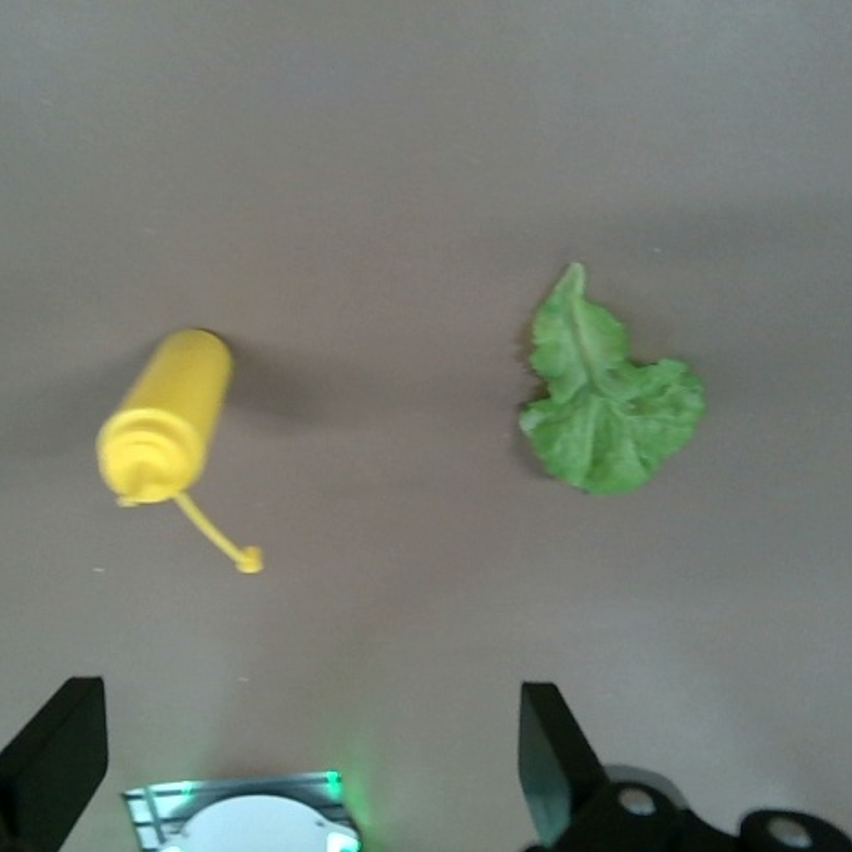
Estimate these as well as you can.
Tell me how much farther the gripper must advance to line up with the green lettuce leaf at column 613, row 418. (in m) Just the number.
0.320
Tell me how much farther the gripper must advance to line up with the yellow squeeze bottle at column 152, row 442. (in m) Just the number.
0.165
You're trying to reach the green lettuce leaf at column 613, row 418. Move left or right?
right
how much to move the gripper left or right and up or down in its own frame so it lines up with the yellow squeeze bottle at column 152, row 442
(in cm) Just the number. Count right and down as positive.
(-8.5, -4.0)
